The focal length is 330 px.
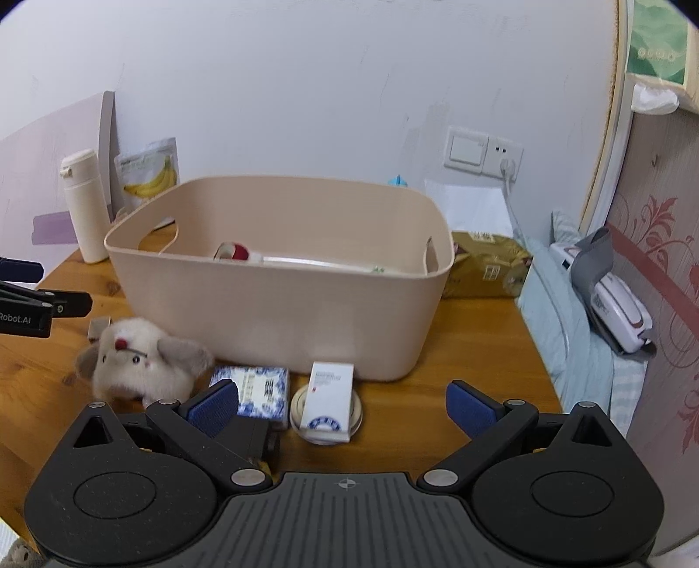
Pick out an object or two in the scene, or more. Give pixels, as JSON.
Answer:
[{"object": "round lid", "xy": [296, 416]}]

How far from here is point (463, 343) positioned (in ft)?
1.07

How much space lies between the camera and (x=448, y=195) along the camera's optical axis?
40.8cm

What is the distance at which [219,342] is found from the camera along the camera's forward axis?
250 mm

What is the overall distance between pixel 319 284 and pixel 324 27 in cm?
58.6

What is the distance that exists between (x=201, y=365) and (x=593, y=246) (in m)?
0.63

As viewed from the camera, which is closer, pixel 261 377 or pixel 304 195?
pixel 261 377

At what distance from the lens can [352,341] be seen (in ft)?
0.77

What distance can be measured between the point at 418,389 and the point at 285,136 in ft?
1.88

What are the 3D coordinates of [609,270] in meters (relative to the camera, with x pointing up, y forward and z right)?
(0.067, 0.450, 0.477)

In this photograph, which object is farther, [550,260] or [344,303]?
[550,260]

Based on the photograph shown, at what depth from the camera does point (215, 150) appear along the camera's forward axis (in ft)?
2.05

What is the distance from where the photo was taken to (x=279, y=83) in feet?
1.75

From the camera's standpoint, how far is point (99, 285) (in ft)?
1.20

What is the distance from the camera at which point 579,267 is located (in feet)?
1.43

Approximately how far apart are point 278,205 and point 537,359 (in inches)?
13.82

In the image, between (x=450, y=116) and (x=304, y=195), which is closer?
(x=304, y=195)

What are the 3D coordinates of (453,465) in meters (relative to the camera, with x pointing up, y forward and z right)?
(-0.034, 0.062, 0.023)
